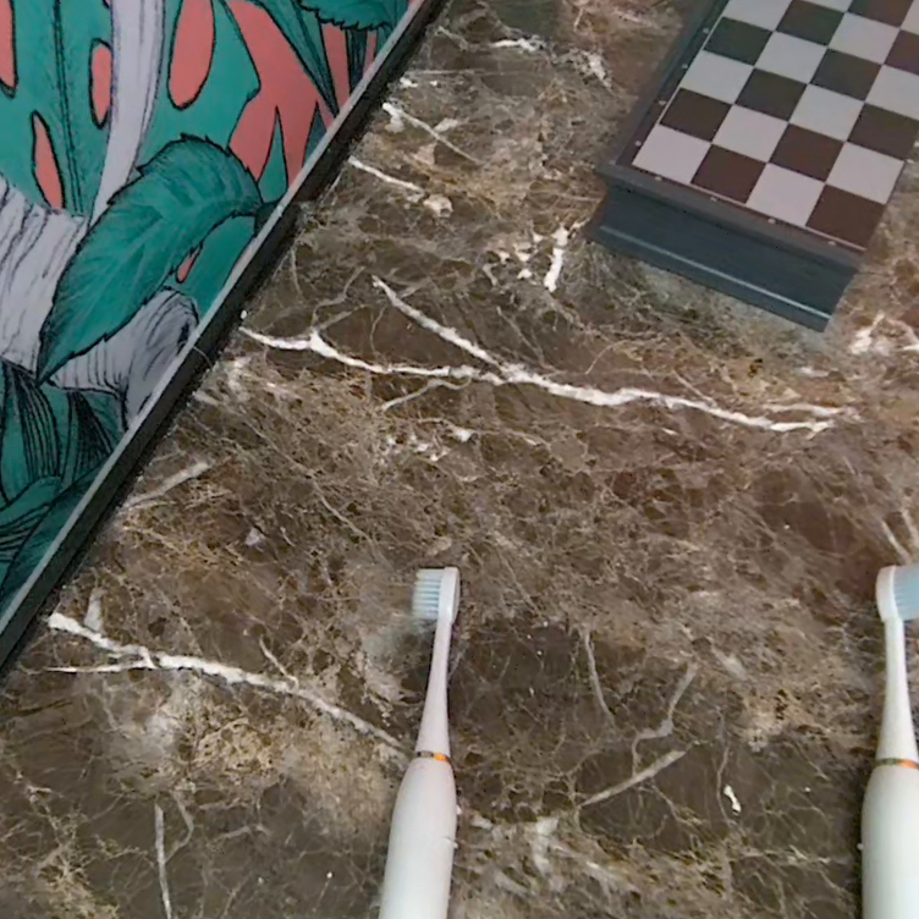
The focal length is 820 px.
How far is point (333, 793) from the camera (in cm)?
32.4
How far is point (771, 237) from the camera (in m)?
0.366
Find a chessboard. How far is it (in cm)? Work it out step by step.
Pixel: (774, 132)
Edges: (688, 29), (917, 138)
Size in the image = √((917 - 688)² + (138 - 29)²) = 254 px
True size ≈ 12.3 cm
Distance = focal length × true size / size in the image = 820 × 12.3 / 254 = 39.7 cm
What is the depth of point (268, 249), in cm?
49.8
